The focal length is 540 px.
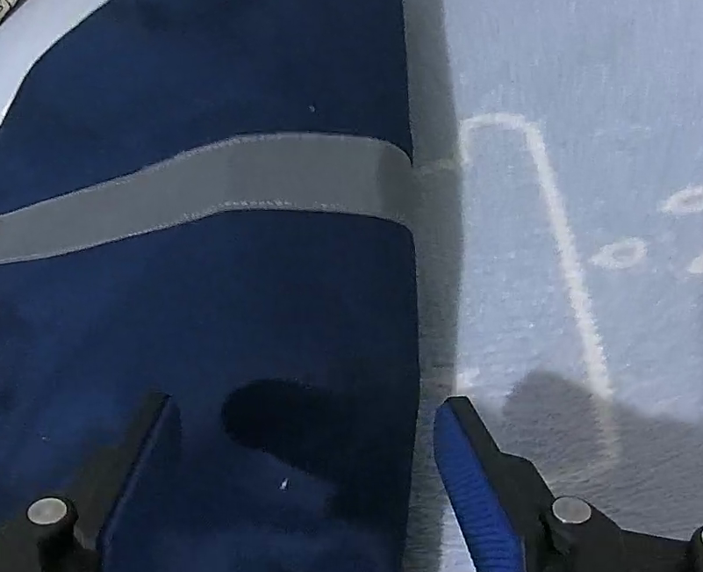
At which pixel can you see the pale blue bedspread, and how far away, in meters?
[685, 32], 0.175 meters

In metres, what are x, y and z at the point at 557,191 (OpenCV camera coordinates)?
(0.069, -0.031, 0.170)

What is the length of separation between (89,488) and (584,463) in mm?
123

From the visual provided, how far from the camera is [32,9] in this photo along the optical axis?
0.54 meters

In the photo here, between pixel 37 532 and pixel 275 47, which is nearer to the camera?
pixel 37 532

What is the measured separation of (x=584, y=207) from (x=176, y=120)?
141 millimetres

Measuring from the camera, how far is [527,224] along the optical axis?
170 millimetres

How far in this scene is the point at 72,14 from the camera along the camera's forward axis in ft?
1.53

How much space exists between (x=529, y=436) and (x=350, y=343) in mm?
58

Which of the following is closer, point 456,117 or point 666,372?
point 666,372

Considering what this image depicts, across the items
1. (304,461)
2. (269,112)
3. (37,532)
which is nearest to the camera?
(37,532)

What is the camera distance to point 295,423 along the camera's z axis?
13.6 centimetres

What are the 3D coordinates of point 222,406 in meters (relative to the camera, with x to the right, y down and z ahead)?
(-0.034, 0.032, 0.139)

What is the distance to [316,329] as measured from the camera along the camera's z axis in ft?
0.47

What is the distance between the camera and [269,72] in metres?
0.17

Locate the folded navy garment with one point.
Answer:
(203,296)

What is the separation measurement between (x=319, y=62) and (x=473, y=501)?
5.71 inches

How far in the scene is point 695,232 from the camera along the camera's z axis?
0.15 metres

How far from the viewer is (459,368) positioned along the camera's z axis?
0.528 ft
